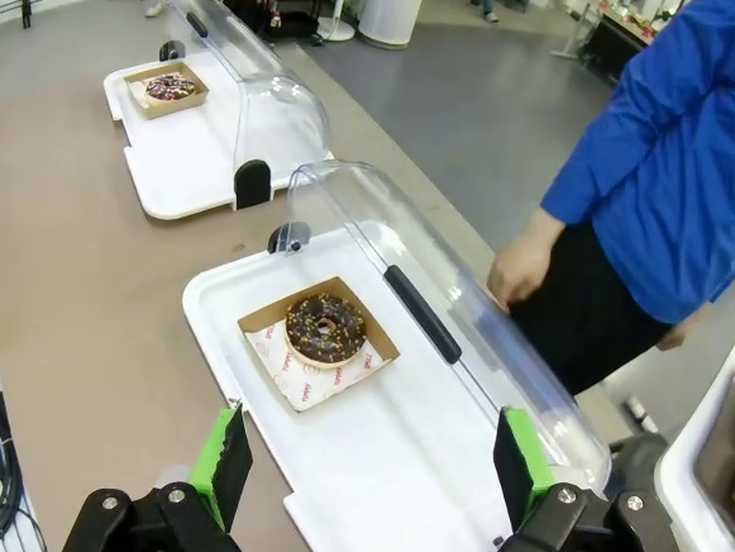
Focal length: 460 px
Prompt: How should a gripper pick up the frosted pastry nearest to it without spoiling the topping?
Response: Gently, by its sides

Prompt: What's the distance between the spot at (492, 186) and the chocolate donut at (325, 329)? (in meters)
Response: 2.08 m

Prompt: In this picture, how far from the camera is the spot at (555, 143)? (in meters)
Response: 2.88 m

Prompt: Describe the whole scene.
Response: Two white trays with clear, domed covers sit on a brown table, each holding a donut in a small cardboard box. A person in a blue top and black bottoms stands beside the table on a grey floor. The black and green jaws of a gripper reach in from the bottom of the view.

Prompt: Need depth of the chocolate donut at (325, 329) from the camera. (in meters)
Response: 0.52 m

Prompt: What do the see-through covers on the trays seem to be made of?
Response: They seem to be made of clear plastic.

